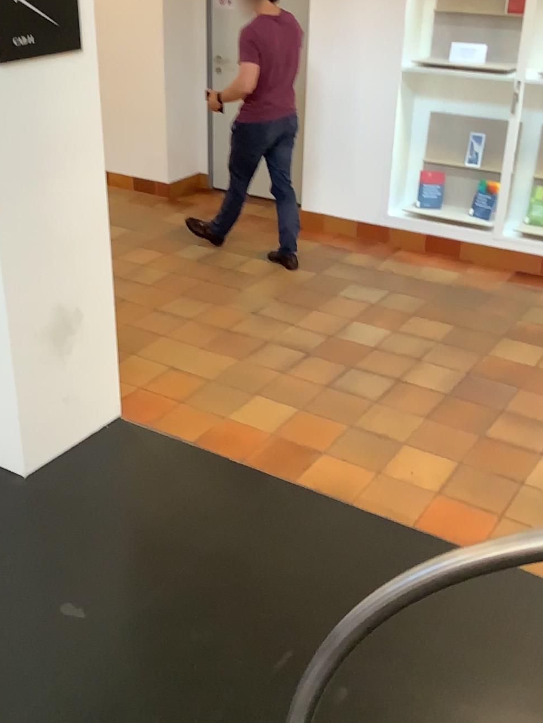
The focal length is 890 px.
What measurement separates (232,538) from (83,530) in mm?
552

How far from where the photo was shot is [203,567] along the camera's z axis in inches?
122

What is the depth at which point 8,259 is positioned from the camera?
3169mm

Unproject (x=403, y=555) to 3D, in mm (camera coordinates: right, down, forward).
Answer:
(466, 686, 3205)

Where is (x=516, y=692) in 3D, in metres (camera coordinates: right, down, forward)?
(0.70, 0.95, 2.64)

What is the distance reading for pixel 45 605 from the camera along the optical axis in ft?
9.49

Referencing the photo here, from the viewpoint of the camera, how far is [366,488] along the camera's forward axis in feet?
11.6

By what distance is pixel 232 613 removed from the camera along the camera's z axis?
2.91m

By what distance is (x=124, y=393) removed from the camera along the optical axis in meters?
4.15

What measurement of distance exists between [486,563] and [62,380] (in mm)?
2698

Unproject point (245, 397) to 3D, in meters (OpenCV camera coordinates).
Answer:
(-0.12, 0.17, 4.13)

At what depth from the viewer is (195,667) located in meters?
2.70

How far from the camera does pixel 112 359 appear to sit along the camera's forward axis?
3870mm

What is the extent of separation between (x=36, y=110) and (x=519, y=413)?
244 cm

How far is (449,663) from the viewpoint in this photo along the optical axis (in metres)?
2.72
